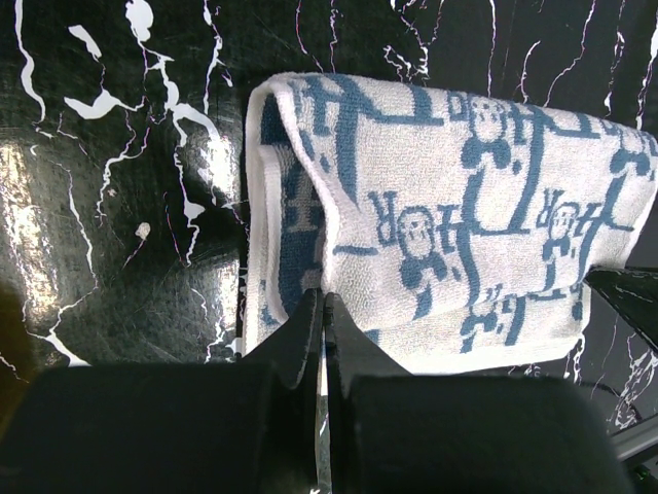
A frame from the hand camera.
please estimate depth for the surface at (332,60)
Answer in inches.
~6.7 in.
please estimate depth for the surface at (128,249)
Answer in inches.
~6.3 in.
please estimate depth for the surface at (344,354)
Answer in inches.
~3.4 in.
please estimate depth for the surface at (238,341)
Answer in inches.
~7.6 in.
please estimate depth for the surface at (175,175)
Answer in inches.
~6.3 in.
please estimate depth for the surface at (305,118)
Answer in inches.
~5.7 in.
